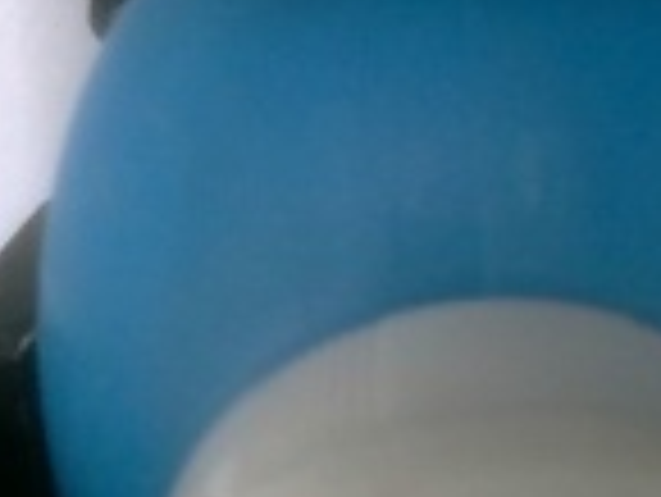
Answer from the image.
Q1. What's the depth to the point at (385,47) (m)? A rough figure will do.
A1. 0.07

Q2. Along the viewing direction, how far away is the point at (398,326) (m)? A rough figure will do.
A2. 0.06

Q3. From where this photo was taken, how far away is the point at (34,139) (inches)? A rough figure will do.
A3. 11

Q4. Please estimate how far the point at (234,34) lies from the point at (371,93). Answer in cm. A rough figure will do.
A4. 1

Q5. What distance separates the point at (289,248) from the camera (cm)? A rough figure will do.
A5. 7

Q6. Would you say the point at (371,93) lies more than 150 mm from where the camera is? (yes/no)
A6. no

